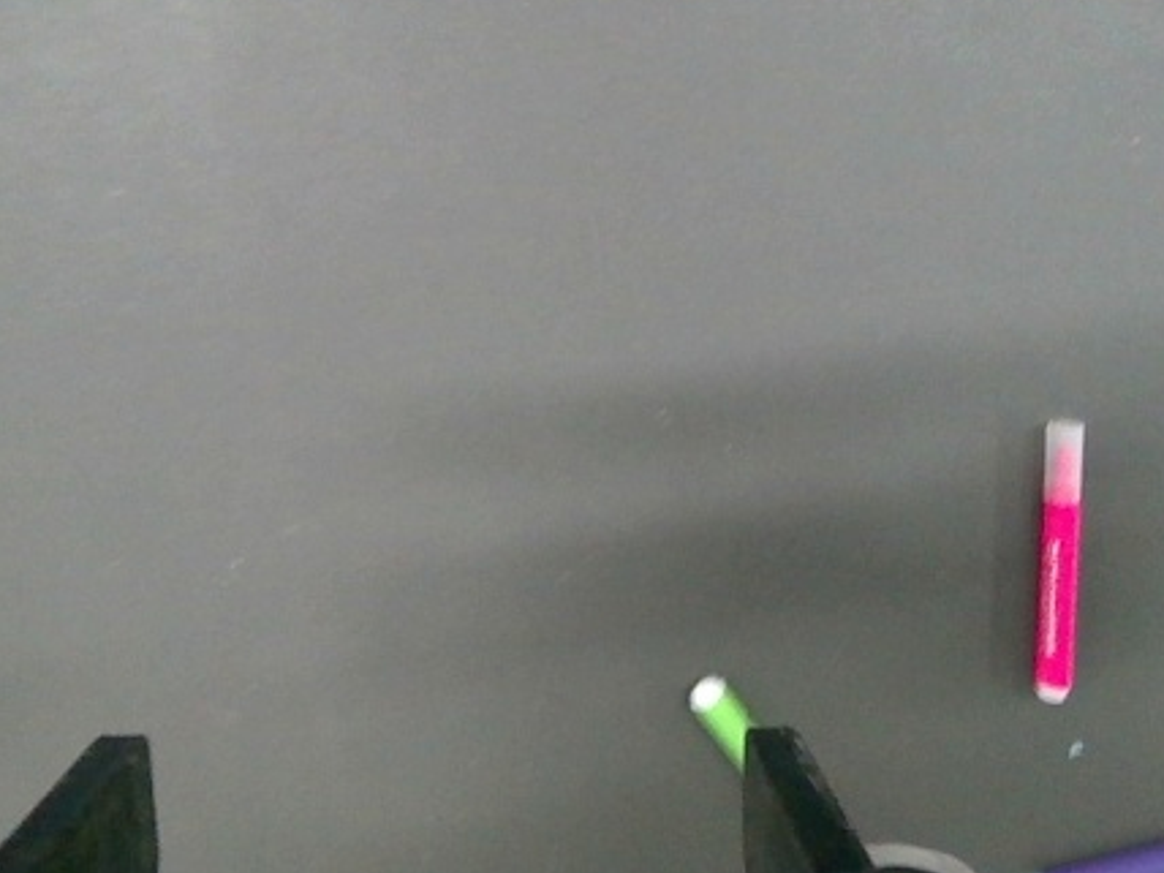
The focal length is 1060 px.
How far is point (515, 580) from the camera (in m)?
0.457
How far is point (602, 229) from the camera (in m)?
0.430
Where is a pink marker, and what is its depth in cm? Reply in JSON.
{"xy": [1064, 436], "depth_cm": 46.7}
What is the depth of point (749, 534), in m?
0.465
